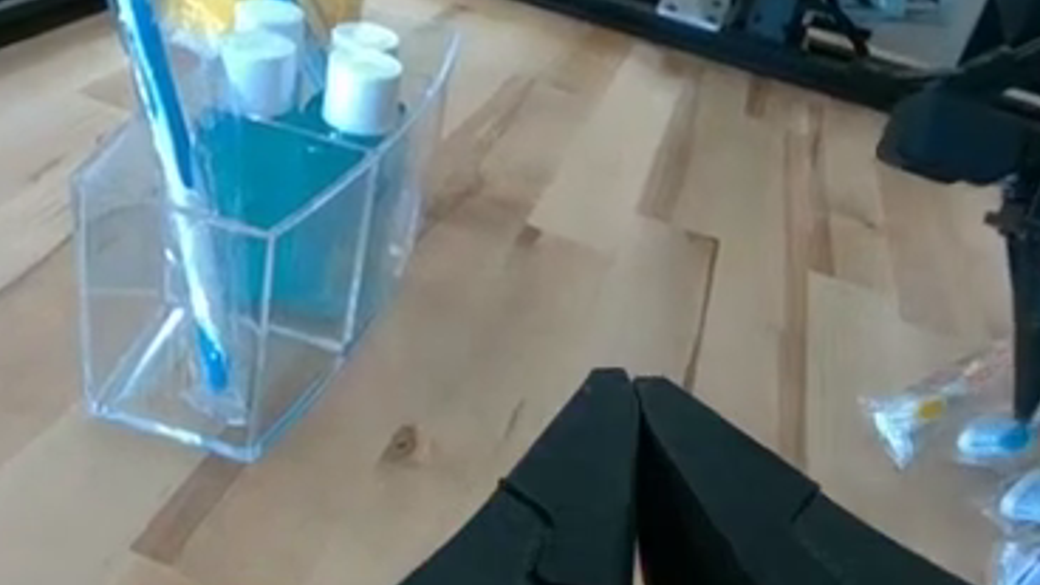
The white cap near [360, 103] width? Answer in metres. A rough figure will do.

about 0.02 m

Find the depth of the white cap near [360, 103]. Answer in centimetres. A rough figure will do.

about 28 cm

